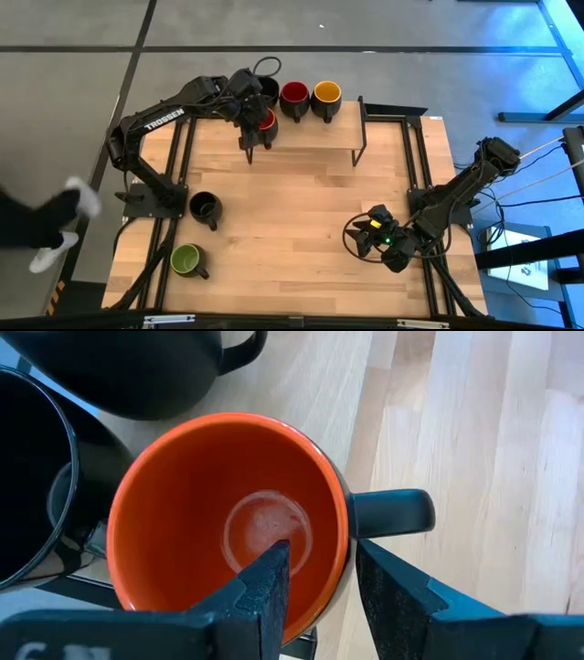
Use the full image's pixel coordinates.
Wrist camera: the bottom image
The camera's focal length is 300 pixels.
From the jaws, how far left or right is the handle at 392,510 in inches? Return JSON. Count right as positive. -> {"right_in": 1.1}
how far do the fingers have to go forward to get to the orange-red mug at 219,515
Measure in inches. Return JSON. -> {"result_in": 1.6}
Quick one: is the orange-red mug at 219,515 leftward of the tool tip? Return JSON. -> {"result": true}
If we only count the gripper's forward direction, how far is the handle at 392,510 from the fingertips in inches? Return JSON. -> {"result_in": 0.4}
